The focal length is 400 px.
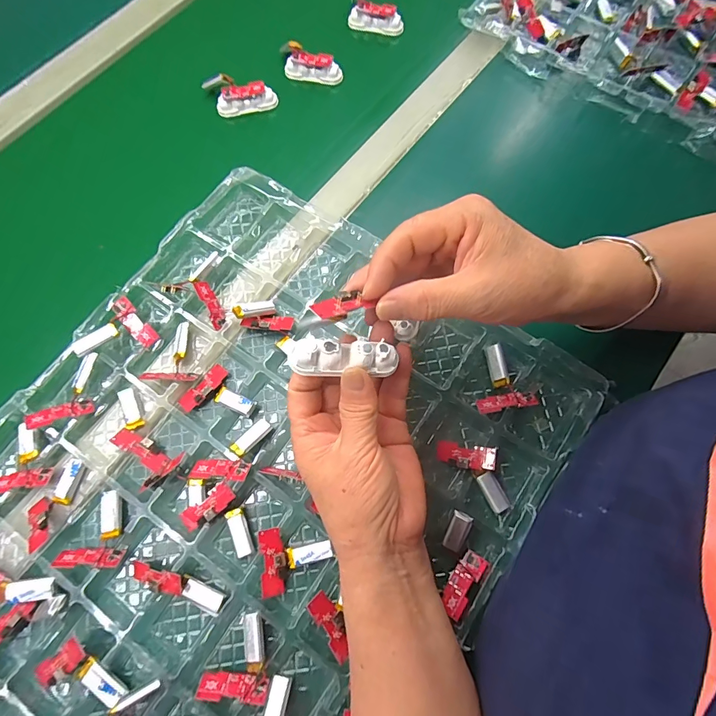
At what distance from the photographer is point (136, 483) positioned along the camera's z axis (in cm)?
31.2

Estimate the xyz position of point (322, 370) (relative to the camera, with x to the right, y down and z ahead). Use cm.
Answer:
(-2.0, 0.7, 22.9)

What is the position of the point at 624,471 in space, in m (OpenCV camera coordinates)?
(0.153, 0.065, 0.233)

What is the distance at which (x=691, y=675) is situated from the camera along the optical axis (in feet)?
0.541

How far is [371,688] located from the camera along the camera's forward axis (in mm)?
214

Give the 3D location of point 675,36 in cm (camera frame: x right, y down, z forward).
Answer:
(33.4, -33.8, 42.5)

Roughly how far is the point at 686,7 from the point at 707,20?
2.6 centimetres

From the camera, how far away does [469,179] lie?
0.468 metres

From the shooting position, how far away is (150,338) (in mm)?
339

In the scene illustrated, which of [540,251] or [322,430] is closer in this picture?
[540,251]

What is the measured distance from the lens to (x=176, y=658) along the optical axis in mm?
276

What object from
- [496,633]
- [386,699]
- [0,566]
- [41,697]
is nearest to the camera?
[386,699]

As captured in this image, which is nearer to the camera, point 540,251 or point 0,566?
point 540,251

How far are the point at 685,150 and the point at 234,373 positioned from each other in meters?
0.478

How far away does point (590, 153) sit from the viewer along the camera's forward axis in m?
0.424

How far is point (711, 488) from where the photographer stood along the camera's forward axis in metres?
0.197

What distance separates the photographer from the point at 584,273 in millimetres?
232

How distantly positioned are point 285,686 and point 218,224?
361 mm

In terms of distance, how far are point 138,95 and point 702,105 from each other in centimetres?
81.9

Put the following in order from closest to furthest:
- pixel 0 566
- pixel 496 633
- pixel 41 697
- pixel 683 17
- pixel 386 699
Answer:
pixel 386 699, pixel 496 633, pixel 41 697, pixel 0 566, pixel 683 17

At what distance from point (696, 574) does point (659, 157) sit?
1.321ft

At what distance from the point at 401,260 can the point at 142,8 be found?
494 mm

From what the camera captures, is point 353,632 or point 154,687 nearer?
point 353,632
